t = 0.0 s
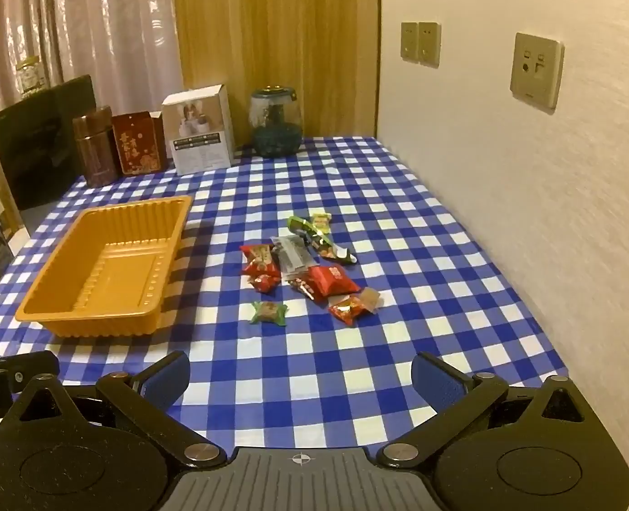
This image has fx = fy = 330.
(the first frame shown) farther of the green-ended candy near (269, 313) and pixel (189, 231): Pixel (189, 231).
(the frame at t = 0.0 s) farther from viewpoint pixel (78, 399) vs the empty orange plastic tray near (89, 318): The empty orange plastic tray near (89, 318).
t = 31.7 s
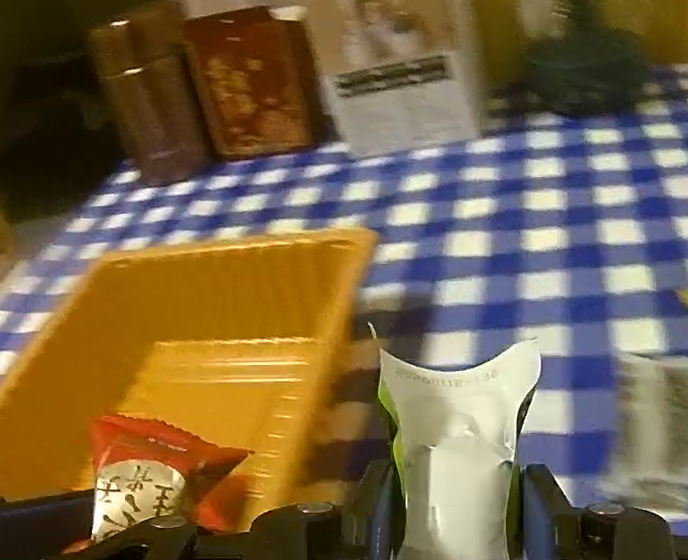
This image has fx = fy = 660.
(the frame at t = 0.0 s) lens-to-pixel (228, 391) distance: 31.3 cm.
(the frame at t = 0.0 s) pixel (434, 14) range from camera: 48.9 cm.
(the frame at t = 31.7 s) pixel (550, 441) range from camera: 30.9 cm.
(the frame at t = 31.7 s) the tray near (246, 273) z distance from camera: 43.9 cm.
